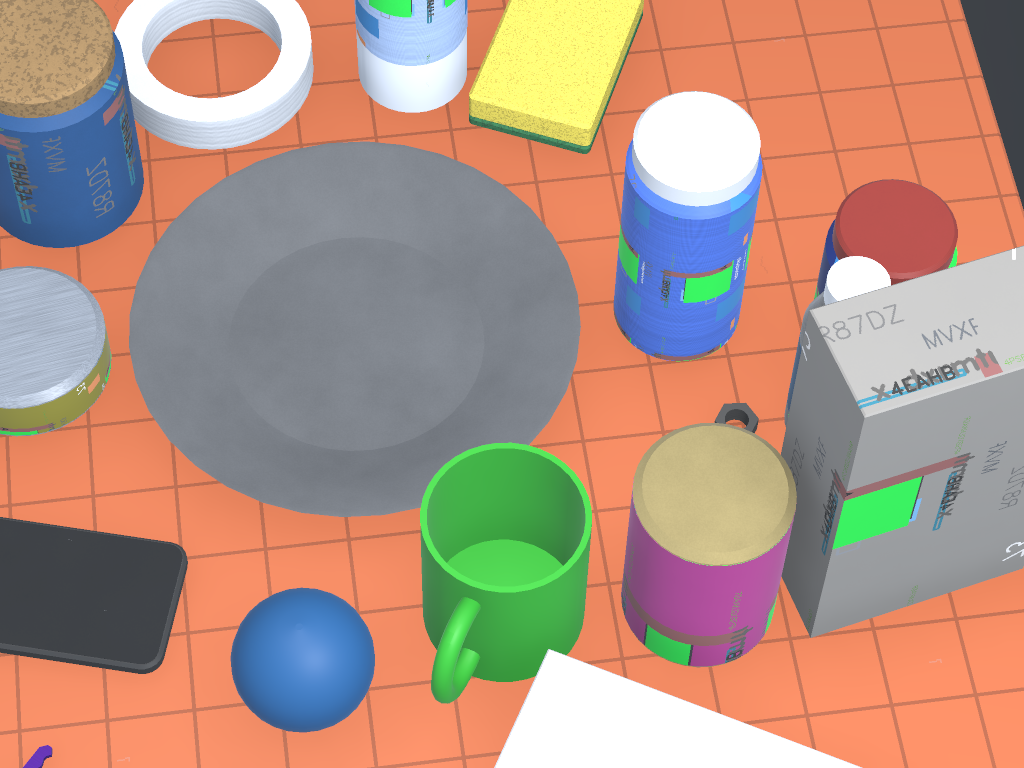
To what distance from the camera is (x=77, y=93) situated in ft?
4.183

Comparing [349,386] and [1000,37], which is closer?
[349,386]

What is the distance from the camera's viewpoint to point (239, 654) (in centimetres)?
119.0

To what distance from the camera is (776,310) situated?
135.8cm

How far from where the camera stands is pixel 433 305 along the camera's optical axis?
1351mm

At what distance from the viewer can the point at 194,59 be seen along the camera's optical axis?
144.2cm

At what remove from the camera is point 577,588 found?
3.939 ft

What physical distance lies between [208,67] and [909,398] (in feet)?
1.691

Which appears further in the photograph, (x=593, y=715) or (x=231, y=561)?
(x=231, y=561)

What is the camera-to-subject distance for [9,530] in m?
1.271

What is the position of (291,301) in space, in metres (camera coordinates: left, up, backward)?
(0.114, 0.043, -1.351)

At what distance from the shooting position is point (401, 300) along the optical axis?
1.353 meters

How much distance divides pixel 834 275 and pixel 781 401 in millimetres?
123

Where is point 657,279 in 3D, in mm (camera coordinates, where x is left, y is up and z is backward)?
(-71, 51, -1277)

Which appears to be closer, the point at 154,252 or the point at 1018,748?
the point at 1018,748

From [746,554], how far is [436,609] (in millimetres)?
153

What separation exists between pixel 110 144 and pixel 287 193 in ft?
0.340
